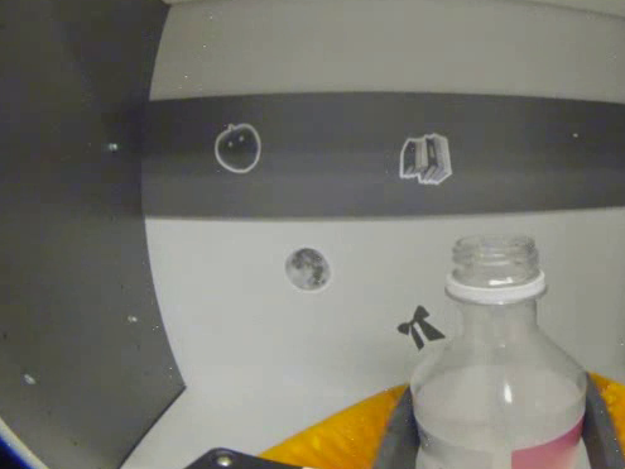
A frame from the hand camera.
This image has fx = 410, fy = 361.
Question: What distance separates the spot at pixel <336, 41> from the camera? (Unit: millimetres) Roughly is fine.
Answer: 328 mm

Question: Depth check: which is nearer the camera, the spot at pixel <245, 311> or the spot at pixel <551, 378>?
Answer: The spot at pixel <551, 378>

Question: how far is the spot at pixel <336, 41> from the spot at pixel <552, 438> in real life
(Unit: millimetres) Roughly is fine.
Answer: 361 mm

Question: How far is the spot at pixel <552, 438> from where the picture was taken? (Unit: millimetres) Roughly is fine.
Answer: 107 mm

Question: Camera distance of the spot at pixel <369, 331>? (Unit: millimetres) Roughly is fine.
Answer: 373 mm

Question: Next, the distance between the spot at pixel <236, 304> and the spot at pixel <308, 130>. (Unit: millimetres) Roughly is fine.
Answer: 194 mm

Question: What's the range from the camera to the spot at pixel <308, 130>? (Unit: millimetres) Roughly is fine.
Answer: 345 mm

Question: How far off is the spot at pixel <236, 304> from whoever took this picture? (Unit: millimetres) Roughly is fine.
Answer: 387 mm

